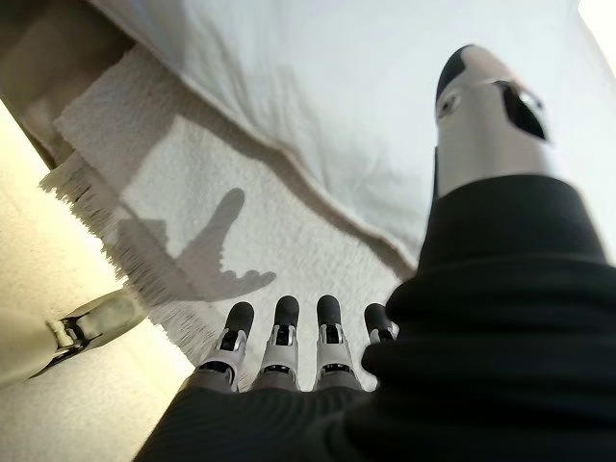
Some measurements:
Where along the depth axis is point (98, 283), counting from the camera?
approx. 457 millimeters
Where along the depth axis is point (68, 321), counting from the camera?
approx. 426 millimeters
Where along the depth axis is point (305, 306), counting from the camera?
approx. 267 millimeters
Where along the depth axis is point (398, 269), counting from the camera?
approx. 258 millimeters
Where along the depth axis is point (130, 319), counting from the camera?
approx. 451 millimeters
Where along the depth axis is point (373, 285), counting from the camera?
approx. 260 millimeters
